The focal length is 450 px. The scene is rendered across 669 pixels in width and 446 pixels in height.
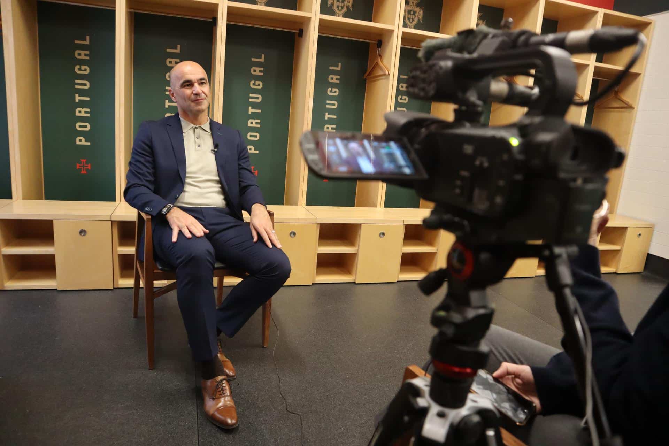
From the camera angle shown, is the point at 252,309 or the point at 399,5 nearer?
the point at 252,309

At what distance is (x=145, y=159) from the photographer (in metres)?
2.12

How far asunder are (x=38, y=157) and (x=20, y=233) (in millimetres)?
600

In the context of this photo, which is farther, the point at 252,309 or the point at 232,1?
the point at 232,1

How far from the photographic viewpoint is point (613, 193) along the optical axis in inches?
169

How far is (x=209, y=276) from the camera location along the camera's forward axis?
1.83m

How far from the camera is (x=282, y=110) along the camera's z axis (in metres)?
3.62

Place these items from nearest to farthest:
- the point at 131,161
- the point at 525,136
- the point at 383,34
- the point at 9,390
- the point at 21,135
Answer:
the point at 525,136 → the point at 9,390 → the point at 131,161 → the point at 21,135 → the point at 383,34

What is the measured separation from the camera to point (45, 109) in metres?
3.14

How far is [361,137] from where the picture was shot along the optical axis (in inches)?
27.2

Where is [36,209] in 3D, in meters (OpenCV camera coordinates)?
(-1.73, -0.08, 2.63)

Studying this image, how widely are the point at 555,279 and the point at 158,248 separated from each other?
171 cm

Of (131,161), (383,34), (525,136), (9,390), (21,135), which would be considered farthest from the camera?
(383,34)

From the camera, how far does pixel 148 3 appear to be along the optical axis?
121 inches

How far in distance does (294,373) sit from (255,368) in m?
0.18

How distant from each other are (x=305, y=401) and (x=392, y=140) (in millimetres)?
1414

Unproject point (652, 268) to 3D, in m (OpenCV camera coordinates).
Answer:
(2.84, 0.40, 4.06)

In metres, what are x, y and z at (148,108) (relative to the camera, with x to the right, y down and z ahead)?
(-1.35, -0.83, 3.31)

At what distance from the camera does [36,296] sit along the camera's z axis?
2.60 meters

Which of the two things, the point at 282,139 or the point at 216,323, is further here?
the point at 282,139

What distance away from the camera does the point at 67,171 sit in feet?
10.7

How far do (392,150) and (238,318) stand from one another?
1.46 meters

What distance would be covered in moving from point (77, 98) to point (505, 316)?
322 centimetres
